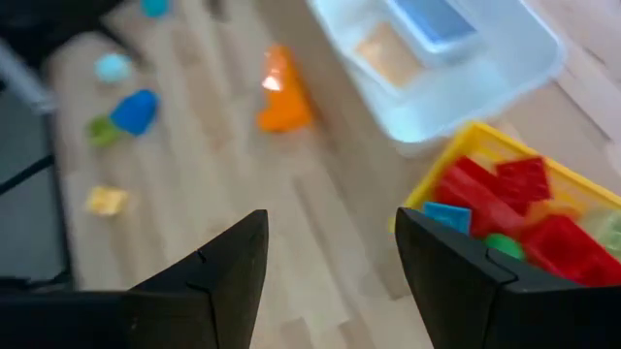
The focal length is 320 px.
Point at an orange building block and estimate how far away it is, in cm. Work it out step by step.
Pixel: (285, 115)
Opposite edges: (285, 47), (285, 130)
Size in the image = 130 - 47 = 83 px
Physical size ≈ 9.4 cm
Distance from the camera = focal length · physical size / size in the image = 320 · 9.4 / 83 = 36.2 cm
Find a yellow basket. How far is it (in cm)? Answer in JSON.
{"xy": [479, 142], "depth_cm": 26.1}
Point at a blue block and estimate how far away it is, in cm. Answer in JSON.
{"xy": [451, 216], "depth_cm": 24.1}
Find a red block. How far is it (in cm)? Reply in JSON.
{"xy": [460, 192], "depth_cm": 24.3}
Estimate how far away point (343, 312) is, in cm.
30.3
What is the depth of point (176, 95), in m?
0.43
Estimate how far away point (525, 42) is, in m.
0.26
